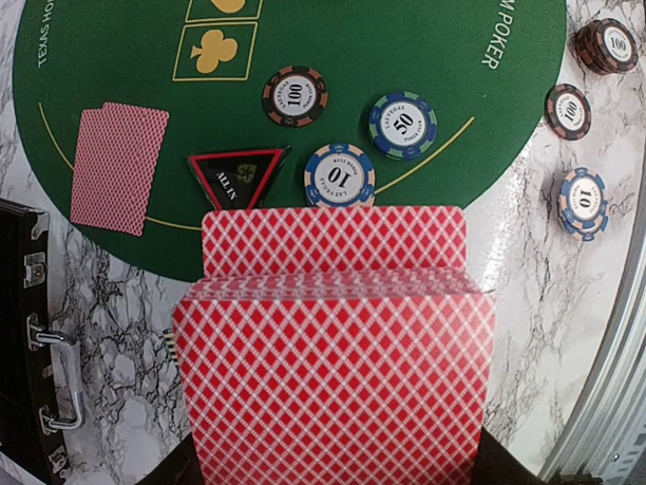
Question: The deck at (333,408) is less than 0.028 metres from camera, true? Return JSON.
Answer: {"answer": false}

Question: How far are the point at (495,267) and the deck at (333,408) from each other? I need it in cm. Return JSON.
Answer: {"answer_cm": 18.3}

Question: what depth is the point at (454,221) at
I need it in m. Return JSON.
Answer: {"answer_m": 0.079}

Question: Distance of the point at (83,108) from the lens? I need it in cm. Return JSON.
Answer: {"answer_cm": 22.2}

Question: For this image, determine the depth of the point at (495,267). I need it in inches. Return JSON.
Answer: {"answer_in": 8.3}

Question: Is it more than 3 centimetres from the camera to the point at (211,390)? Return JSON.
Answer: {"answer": true}

